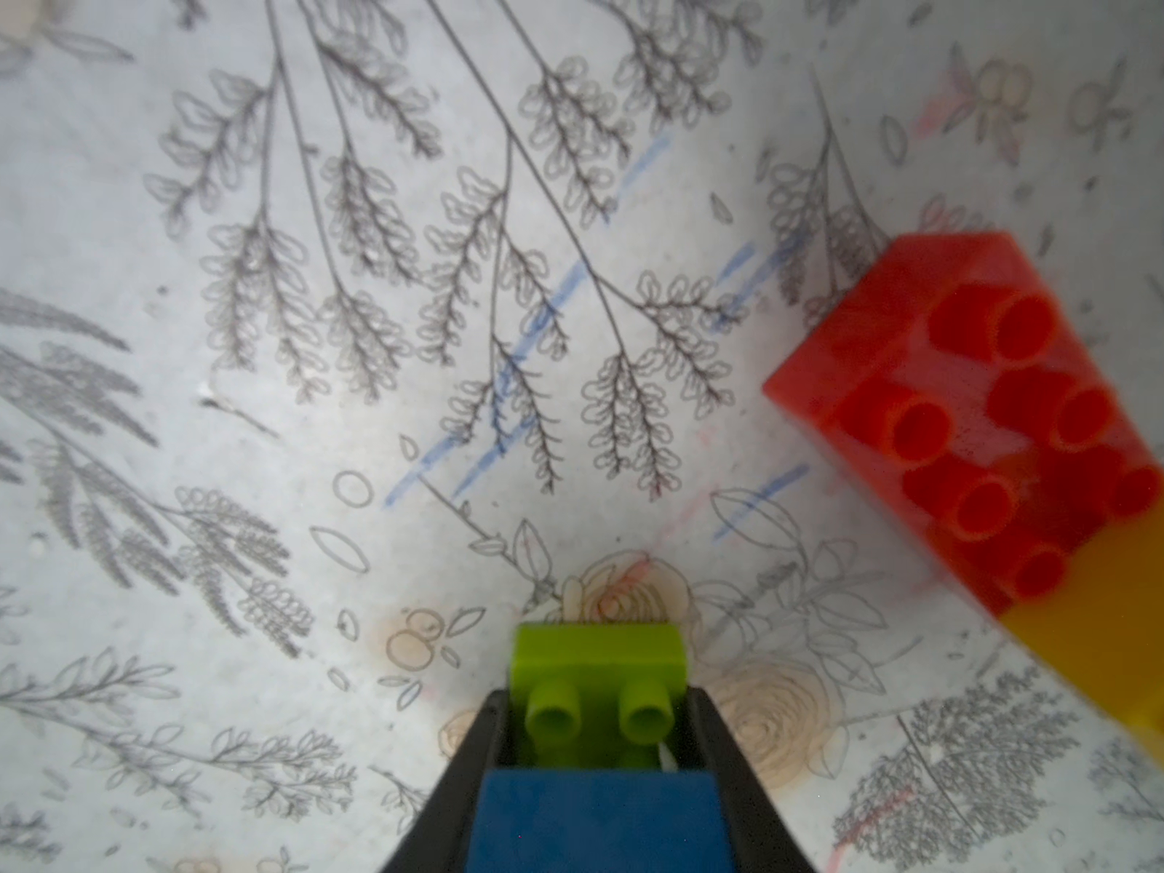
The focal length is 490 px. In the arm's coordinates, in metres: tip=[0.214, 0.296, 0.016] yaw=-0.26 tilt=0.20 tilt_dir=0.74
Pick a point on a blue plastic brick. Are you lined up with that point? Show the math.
Blue plastic brick: at (588, 812)
Going straight down, the gripper lands at: (599, 715)
Error right in the picture: about -0.006 m
Error up in the picture: about 0.013 m (measured parallel to the ground, though from here the point appears below the landing spot)
Picture right, in the arm's axes = (cos(yaw), sin(yaw)) = (cos(-0.26), sin(-0.26)) = (0.966, -0.257)
Picture up, in the arm's axes = (-sin(yaw), cos(yaw)) = (0.257, 0.966)
Move = error right * picture right + error up * picture up = -0.006 * (0.966, -0.257) + 0.013 * (0.257, 0.966) = (-0.002, 0.014) m
Target = tip + move = (0.214, 0.296) + (-0.002, 0.014) = (0.212, 0.310) m
Distance to move = sqrt((-0.002)^2 + 0.014^2) = 0.014 m
Lined up (within 0.02 m)? 0.014 < 0.02, so yes
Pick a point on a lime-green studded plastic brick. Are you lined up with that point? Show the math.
Lime-green studded plastic brick: at (599, 663)
Going straight down, the gripper lands at: (599, 715)
Error right in the picture: about -0.001 m
Error up in the picture: about 0.015 m
Picture right, in the arm's axes = (cos(yaw), sin(yaw)) = (cos(-0.26), sin(-0.26)) = (0.966, -0.257)
Picture up, in the arm's axes = (-sin(yaw), cos(yaw)) = (0.257, 0.966)
Move = error right * picture right + error up * picture up = -0.001 * (0.966, -0.257) + 0.015 * (0.257, 0.966) = (0.003, 0.015) m
Target = tip + move = (0.214, 0.296) + (0.003, 0.015) = (0.217, 0.311) m
Distance to move = sqrt(0.003^2 + 0.015^2) = 0.015 m
Lined up (within 0.02 m)? 0.015 < 0.02, so yes
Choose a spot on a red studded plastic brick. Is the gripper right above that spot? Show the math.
Red studded plastic brick: at (963, 407)
Going straight down, the gripper lands at: (599, 715)
Error right in the picture: about 0.047 m
Error up in the picture: about 0.061 m
Picture right, in the arm's axes = (cos(yaw), sin(yaw)) = (cos(-0.26), sin(-0.26)) = (0.966, -0.257)
Picture up, in the arm's axes = (-sin(yaw), cos(yaw)) = (0.257, 0.966)
Move = error right * picture right + error up * picture up = 0.047 * (0.966, -0.257) + 0.061 * (0.257, 0.966) = (0.061, 0.047) m
Target = tip + move = (0.214, 0.296) + (0.061, 0.047) = (0.275, 0.343) m
Distance to move = sqrt(0.061^2 + 0.047^2) = 0.077 m
Lined up (within 0.02 m)? 0.077 >= 0.02, so no
